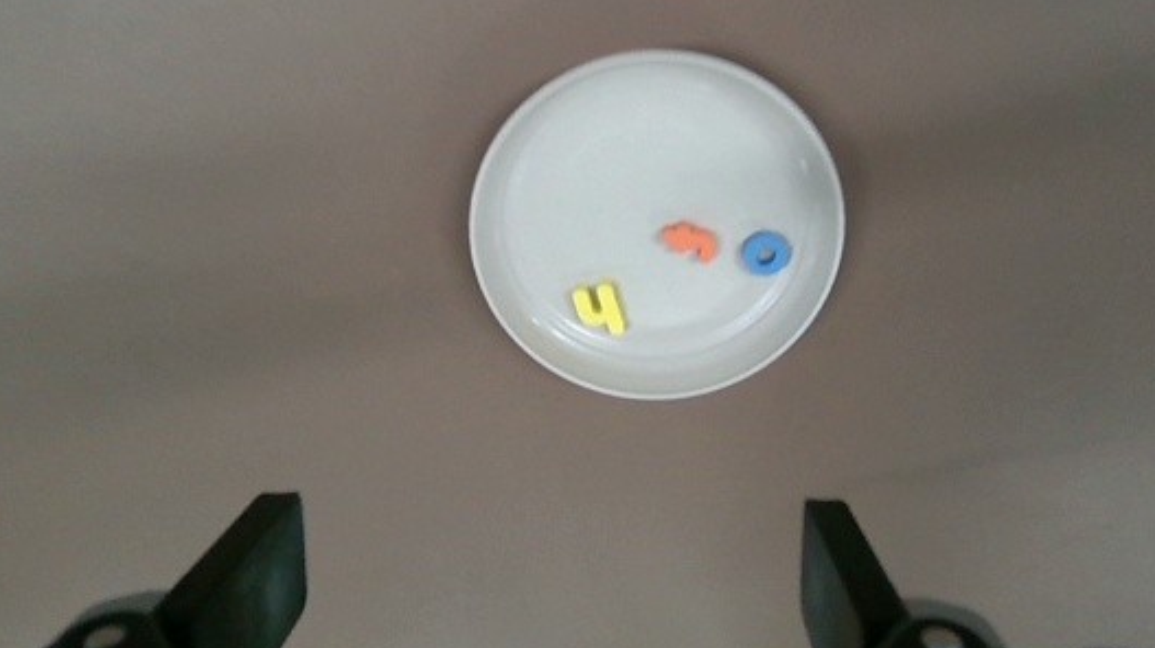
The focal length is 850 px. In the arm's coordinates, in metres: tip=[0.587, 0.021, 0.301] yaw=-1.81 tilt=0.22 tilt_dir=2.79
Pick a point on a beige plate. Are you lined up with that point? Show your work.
Beige plate: at (570, 154)
Where the gripper would land: (603, 135)
Error right in the picture ≈ -0.018 m
Error up in the picture ≈ -0.011 m
Picture right, in the arm's axes = (cos(yaw), sin(yaw)) = (cos(-1.81), sin(-1.81)) = (-0.237, -0.972)
Picture up, in the arm's axes = (-sin(yaw), cos(yaw)) = (0.972, -0.237)
Move = error right × picture right + error up × picture up = -0.018 × (-0.237, -0.972) + (-0.011) × (0.972, -0.237) = (-0.006, 0.020) m
Goal = tip + move = (0.587, 0.021) + (-0.006, 0.020) = (0.581, 0.041) m
Length of the move = √((-0.006)² + 0.020²) = 0.021 m
Lined up (within 0.02 m)? 0.021 ≥ 0.02, so no
